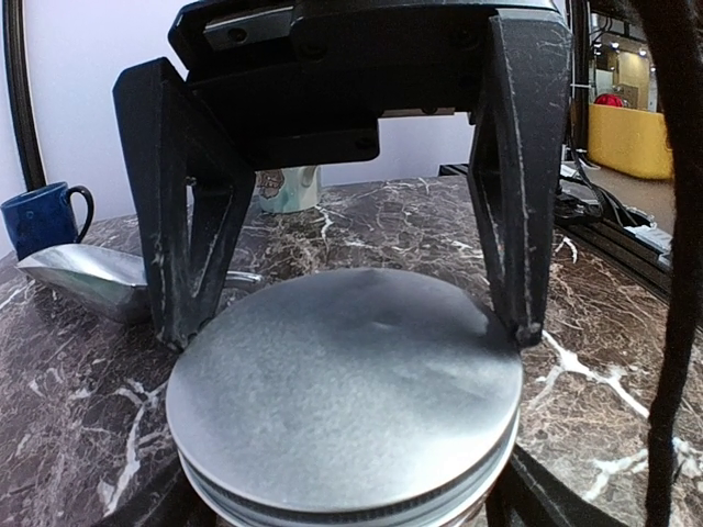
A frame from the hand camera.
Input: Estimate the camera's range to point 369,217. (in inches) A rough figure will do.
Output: 15 inches
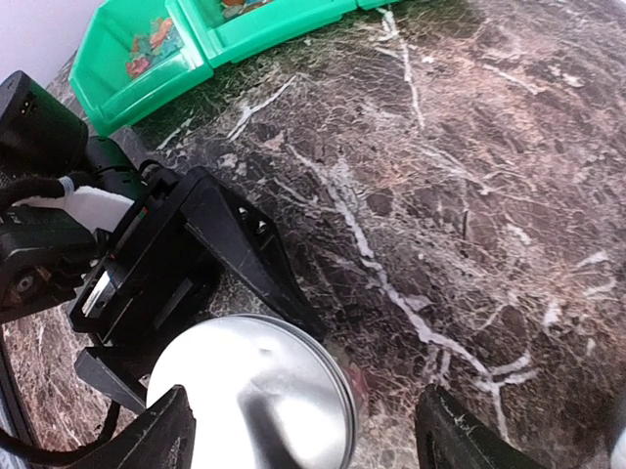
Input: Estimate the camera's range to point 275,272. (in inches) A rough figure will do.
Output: 5 inches
